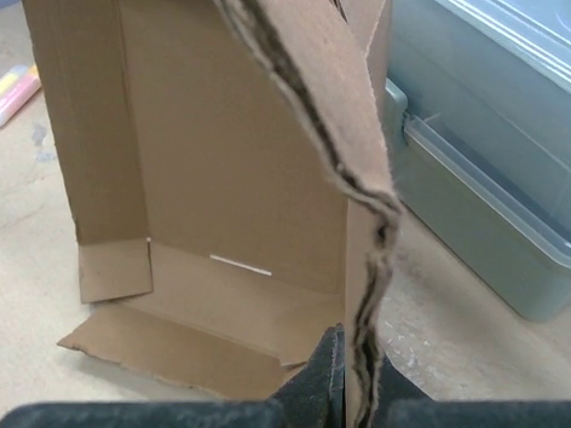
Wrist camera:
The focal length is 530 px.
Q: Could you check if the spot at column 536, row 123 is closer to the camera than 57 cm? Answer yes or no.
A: yes
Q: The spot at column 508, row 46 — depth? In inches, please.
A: about 11.6 in
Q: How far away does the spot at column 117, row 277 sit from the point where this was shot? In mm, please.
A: about 463 mm
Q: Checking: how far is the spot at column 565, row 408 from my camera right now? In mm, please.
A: about 31 mm
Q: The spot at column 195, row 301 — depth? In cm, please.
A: about 44.1 cm
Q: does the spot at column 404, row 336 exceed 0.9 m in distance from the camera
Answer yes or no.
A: no
